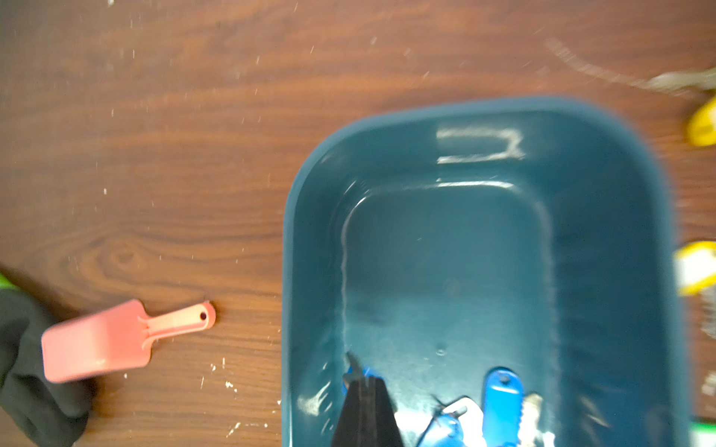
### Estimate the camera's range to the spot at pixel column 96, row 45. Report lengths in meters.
0.24 m

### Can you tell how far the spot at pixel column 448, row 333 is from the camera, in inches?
7 in

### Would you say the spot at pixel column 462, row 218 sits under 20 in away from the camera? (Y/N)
Y

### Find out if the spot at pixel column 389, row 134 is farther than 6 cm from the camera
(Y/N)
Y

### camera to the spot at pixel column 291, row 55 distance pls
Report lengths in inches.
8 in

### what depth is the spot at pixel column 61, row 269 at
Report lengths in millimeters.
234 mm

